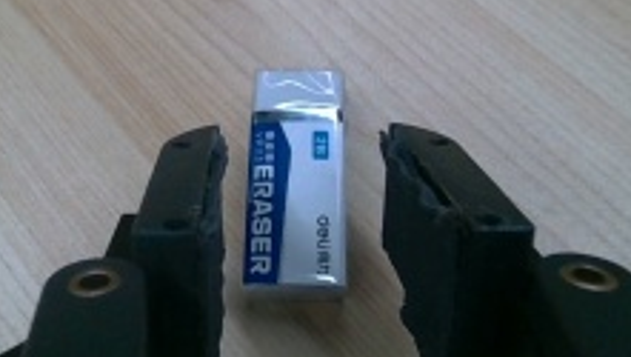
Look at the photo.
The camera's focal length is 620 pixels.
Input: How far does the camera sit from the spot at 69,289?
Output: Estimated at 6.3 centimetres.
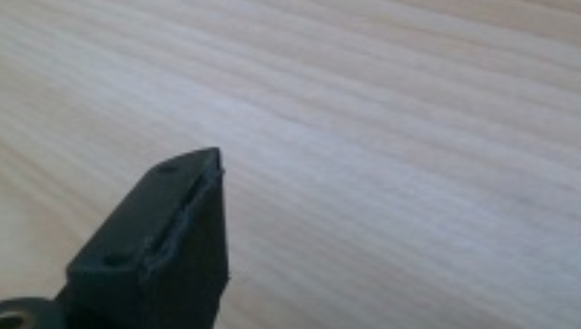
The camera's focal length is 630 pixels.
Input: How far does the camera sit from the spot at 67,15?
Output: Estimated at 17.5 centimetres.
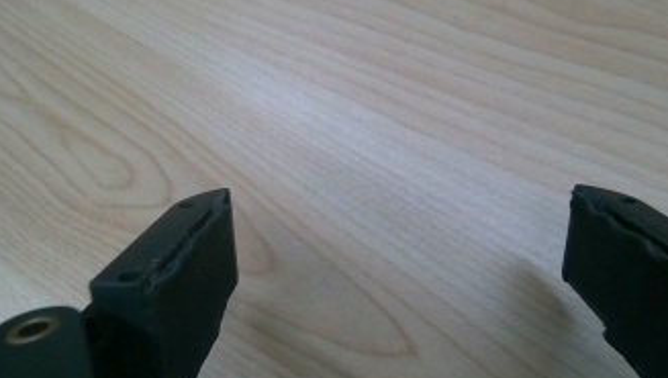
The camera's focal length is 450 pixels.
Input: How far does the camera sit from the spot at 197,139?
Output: Estimated at 13.6 centimetres.
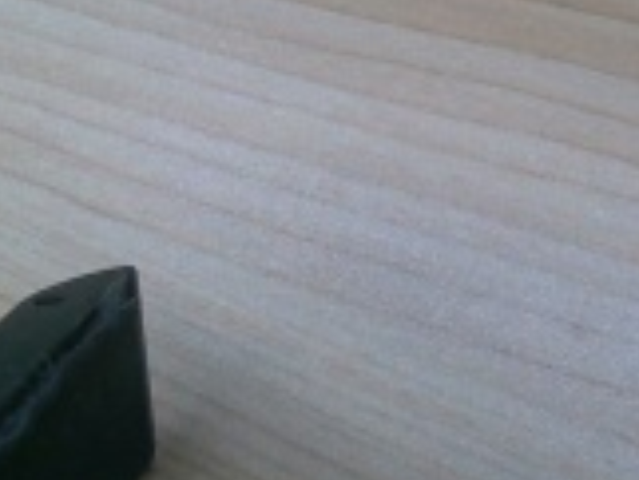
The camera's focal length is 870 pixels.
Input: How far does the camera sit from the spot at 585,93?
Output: Estimated at 12.4 centimetres.
